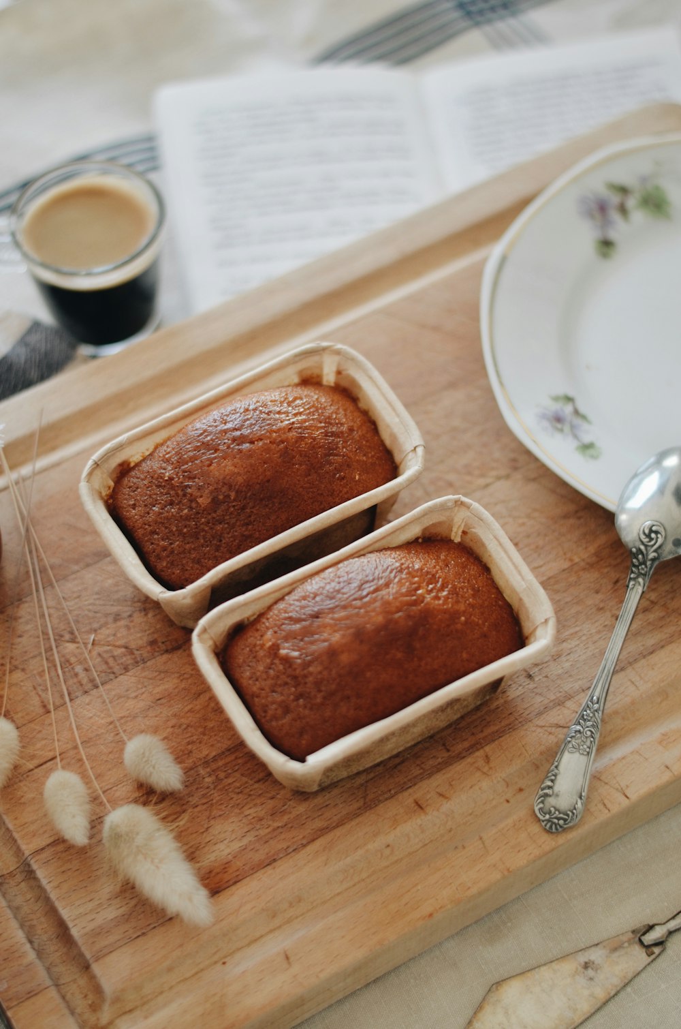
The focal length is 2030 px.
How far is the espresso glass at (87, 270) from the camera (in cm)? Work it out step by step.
Edge pixels: (95, 161), (95, 355)
Physical size ≈ 7.3 cm
Size in the image = 355 - 161 = 194 px
Depth = focal length · physical size / size in the image = 2030 · 7.3 / 194 = 76.4 cm
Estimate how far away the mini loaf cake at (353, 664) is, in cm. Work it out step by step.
Edge pixels: (242, 701), (490, 573)
Physical size ≈ 8.4 cm
Size in the image = √((490 - 242)² + (701 - 573)²) = 279 px
Depth = focal length · physical size / size in the image = 2030 · 8.4 / 279 = 61.1 cm
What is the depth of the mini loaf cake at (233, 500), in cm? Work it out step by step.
Edge pixels: (126, 538), (367, 413)
Physical size ≈ 8.5 cm
Size in the image = √((367 - 126)² + (538 - 413)²) = 271 px
Depth = focal length · physical size / size in the image = 2030 · 8.5 / 271 = 63.7 cm
